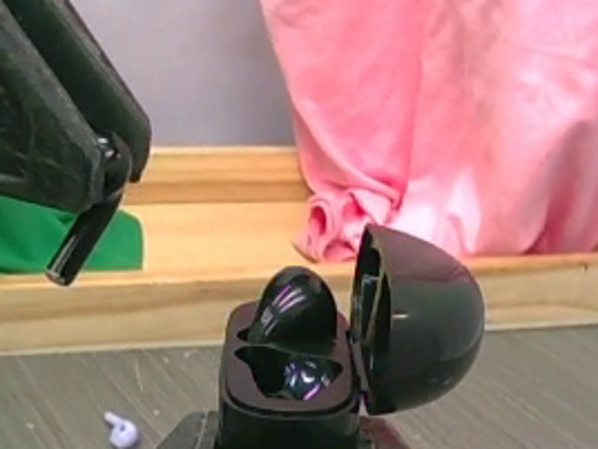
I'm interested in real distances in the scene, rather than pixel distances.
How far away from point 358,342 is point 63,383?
17.30 inches

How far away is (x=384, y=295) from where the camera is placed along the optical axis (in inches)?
4.84

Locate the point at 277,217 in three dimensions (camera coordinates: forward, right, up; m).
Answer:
(0.764, -0.018, 0.004)

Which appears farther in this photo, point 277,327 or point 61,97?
point 61,97

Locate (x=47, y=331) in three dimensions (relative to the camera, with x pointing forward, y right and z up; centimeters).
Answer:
(55.7, -16.1, -6.9)

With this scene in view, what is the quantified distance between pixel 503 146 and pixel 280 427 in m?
0.513

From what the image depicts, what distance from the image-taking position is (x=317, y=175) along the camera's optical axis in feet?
2.523

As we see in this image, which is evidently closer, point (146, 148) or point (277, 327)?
point (277, 327)

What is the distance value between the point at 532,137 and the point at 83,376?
32.8cm

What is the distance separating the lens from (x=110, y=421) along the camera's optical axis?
49.9 cm

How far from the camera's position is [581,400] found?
554 mm

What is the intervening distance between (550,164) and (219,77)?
1.249 feet

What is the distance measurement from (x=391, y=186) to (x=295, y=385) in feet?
2.131

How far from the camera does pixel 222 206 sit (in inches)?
30.51

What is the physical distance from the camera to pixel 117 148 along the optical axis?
176mm

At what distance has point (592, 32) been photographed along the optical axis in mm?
556

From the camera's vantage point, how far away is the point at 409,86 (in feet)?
2.444

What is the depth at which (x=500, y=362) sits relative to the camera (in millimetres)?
590

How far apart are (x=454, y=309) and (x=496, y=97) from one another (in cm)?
50.4

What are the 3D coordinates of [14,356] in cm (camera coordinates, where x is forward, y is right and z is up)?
(55.8, -18.3, -8.5)
